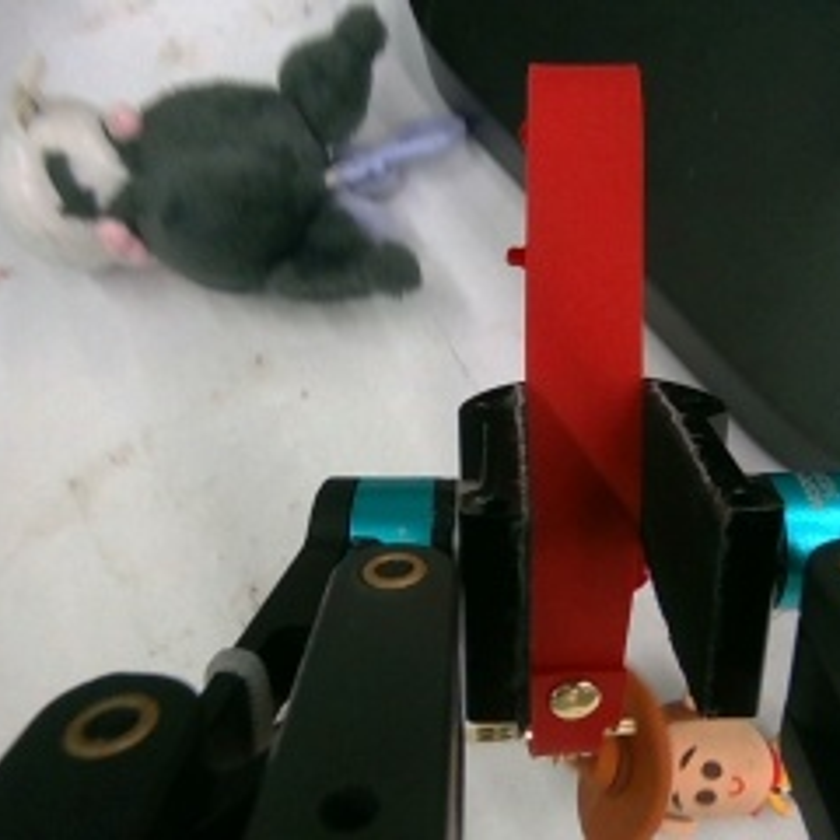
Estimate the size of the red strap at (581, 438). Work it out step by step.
Physical size ≈ 9.4 cm
Edge pixels: (581, 68), (581, 750)
Size in pixels = 750 − 68 = 682 px
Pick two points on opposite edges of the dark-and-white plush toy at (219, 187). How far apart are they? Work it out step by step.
Physical size ≈ 13.6 cm
Edge pixels: (22, 234), (459, 131)
Size in pixels = √((459 − 22)² + (234 − 131)²) = 449 px
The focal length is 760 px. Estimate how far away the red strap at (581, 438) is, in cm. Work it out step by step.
Distance from the camera = focal length × physical size ÷ size in pixels = 760 × 9.4 ÷ 682 = 10.5 cm
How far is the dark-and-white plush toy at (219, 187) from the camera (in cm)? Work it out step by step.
Distance from the camera = focal length × physical size ÷ size in pixels = 760 × 13.6 ÷ 449 = 23.0 cm
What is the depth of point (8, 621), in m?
0.229
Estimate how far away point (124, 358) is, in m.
0.253
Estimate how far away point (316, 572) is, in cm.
8.0
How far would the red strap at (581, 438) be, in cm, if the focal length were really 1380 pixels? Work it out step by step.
Distance from the camera = focal length × physical size ÷ size in pixels = 1380 × 9.4 ÷ 682 = 19.0 cm
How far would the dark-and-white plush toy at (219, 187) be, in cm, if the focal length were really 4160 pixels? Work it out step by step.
Distance from the camera = focal length × physical size ÷ size in pixels = 4160 × 13.6 ÷ 449 = 126.0 cm
